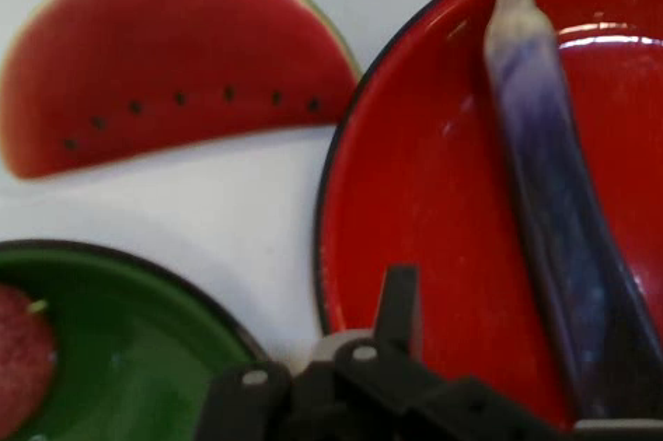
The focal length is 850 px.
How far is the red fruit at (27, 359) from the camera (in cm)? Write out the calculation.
True size ≈ 4.4 cm
Endpoints: (27, 296), (27, 419)
Apparent size = 419 - 296 = 123 px
Depth = focal length * true size / apparent size = 850 * 4.4 / 123 = 30.4 cm
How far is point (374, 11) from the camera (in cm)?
37.8
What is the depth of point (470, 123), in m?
0.361
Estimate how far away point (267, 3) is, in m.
0.336
